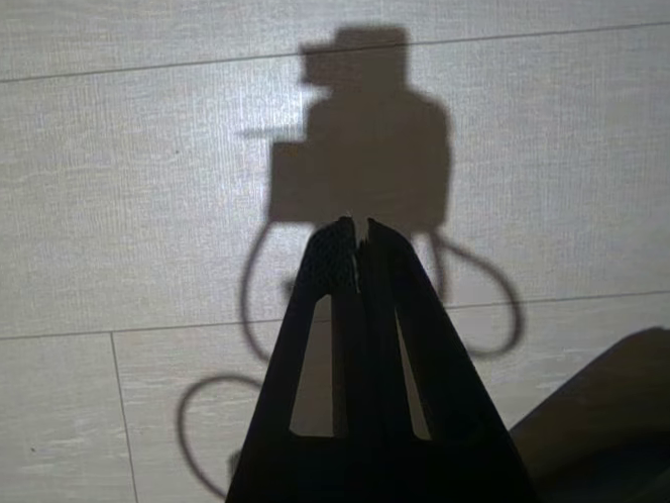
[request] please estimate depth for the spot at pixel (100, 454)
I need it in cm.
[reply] approximately 52.4 centimeters
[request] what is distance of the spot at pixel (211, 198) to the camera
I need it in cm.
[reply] approximately 48.7 centimeters
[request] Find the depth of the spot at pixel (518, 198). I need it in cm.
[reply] approximately 49.4 centimeters
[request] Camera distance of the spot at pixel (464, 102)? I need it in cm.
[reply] approximately 47.9 centimeters
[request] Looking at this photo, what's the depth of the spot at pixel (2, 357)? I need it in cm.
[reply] approximately 50.6 centimeters
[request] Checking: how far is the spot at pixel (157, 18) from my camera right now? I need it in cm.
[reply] approximately 46.2 centimeters
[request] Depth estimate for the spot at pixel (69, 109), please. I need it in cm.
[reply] approximately 47.1 centimeters
